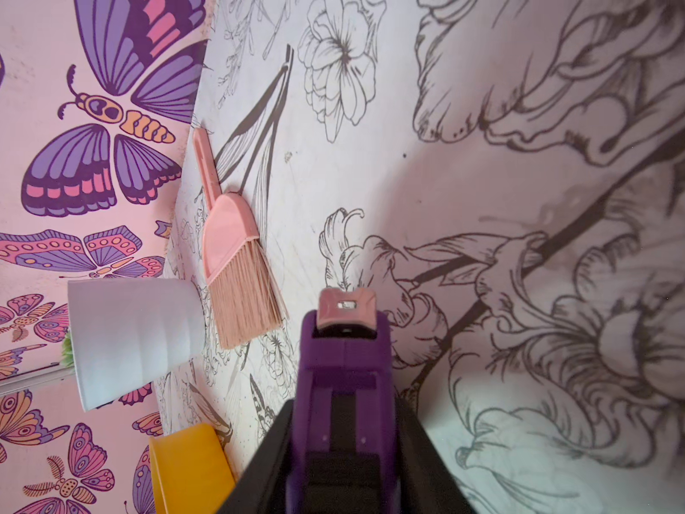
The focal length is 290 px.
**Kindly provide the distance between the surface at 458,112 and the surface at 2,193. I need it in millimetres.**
Roughly 491 millimeters in a straight line.

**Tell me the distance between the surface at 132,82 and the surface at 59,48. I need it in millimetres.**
I get 53 millimeters.

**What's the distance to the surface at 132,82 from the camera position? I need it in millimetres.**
It's roughly 286 millimeters from the lens.

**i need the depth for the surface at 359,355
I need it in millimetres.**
Maybe 79 millimeters.

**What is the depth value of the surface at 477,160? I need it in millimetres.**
Somewhere near 90 millimeters.

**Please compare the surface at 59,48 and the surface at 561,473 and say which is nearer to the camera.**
Closer: the surface at 561,473

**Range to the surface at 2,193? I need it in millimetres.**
Roughly 333 millimeters from the viewpoint.

